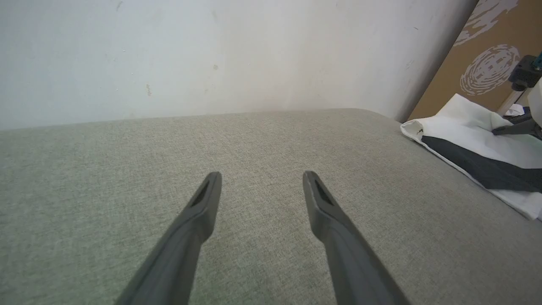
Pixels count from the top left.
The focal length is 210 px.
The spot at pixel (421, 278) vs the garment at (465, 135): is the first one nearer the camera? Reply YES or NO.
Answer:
YES
